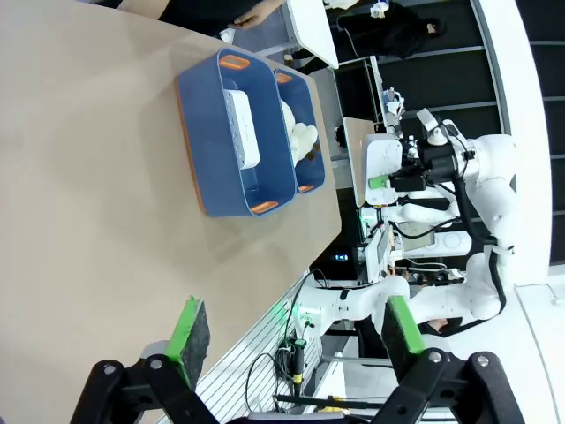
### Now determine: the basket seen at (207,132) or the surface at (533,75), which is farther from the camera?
Looks like the surface at (533,75).

